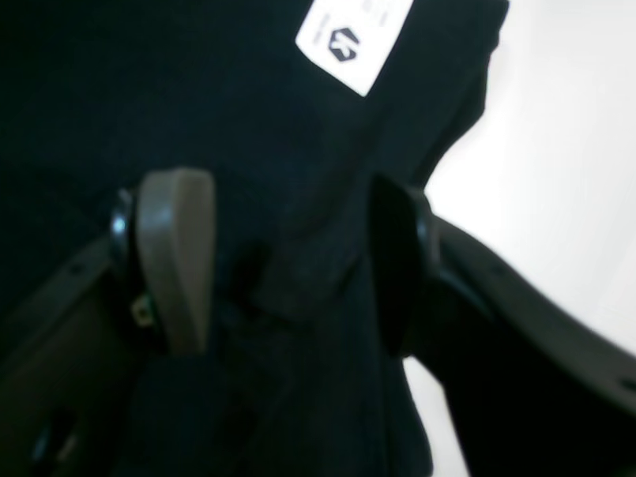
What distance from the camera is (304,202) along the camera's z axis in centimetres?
16.0

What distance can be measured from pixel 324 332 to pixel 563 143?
0.138m

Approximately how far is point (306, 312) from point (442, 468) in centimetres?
10.0

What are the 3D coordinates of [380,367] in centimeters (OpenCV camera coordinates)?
(2.4, 5.1, 17.5)

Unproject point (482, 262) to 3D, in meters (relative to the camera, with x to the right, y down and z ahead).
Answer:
(0.030, 0.004, 0.081)

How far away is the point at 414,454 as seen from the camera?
18.6 cm

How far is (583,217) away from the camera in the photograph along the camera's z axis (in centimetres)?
20.9

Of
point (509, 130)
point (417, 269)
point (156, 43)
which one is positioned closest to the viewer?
point (417, 269)

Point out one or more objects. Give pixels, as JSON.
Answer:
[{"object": "white tag", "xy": [359, 22]}]

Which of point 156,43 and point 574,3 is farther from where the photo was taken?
point 574,3

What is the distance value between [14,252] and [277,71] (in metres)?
0.110

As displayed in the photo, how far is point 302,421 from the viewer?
0.167 m

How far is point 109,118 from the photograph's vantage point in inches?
5.67

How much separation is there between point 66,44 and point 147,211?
0.097 metres

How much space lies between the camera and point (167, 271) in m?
0.081

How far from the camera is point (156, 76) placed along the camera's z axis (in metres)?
0.147

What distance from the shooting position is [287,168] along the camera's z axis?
0.159 m
